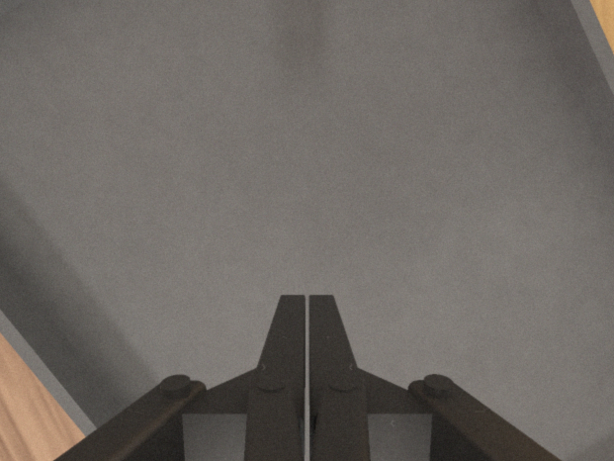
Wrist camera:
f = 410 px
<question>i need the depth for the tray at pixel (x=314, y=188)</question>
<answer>Depth: 14.6 centimeters.</answer>
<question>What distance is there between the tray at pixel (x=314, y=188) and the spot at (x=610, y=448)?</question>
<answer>That's roughly 16.1 centimeters.</answer>
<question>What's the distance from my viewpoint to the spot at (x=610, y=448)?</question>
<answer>16.9 centimeters, roughly.</answer>
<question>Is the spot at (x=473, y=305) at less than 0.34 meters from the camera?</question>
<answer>yes</answer>
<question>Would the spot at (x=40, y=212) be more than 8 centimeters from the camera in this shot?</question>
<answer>yes</answer>
